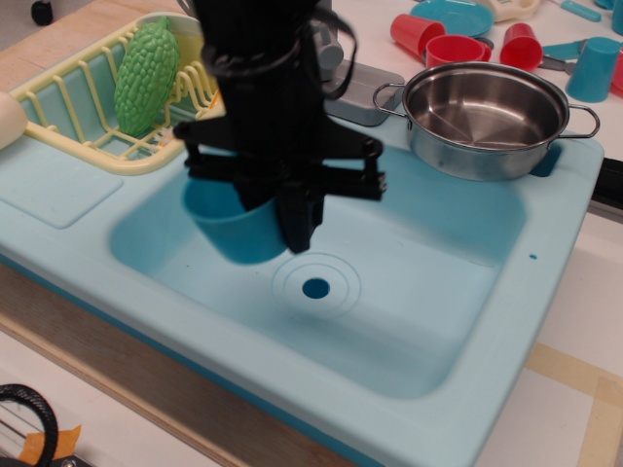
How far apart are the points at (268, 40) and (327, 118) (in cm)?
5.8
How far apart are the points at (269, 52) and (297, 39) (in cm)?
1.6
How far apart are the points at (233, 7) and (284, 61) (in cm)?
2.8
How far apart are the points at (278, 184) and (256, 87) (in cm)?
5.9
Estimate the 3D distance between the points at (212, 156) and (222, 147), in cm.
2.5
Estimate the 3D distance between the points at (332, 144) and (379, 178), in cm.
2.7
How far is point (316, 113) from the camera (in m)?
0.277
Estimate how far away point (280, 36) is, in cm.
23.0
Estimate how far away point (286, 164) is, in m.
0.282
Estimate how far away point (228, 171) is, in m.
0.290
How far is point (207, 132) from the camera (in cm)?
27.8
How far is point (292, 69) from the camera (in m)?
0.246
